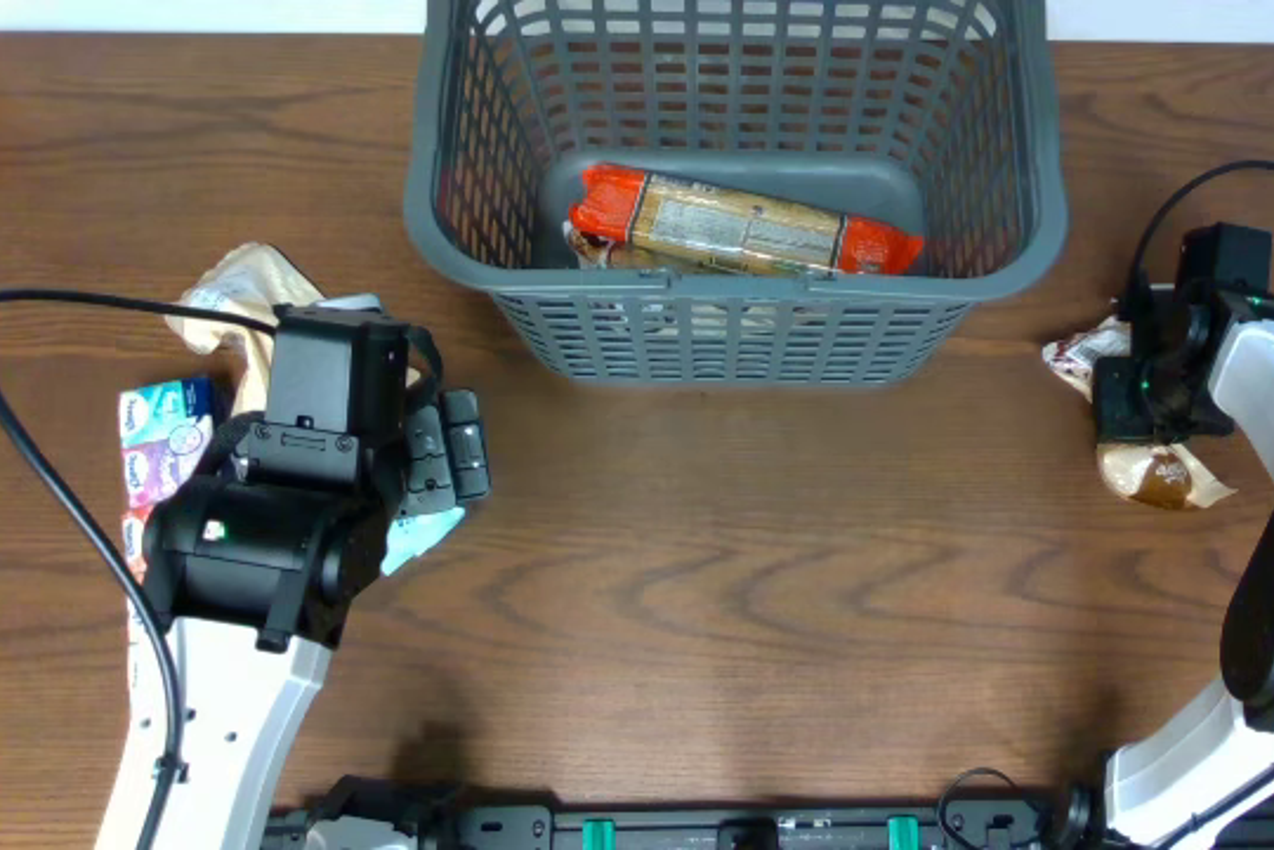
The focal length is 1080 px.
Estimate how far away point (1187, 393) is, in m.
0.749
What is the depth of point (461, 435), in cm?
64.6
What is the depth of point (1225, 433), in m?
0.843
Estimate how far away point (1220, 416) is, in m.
0.846
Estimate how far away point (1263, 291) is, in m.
0.738
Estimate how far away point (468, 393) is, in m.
0.649
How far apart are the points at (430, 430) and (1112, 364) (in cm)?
53.7
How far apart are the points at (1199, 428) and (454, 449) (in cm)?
57.1
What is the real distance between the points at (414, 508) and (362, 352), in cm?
15.4
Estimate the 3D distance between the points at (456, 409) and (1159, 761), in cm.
46.9
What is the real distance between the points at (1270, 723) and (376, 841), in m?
0.499
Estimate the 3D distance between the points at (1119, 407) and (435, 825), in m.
0.590
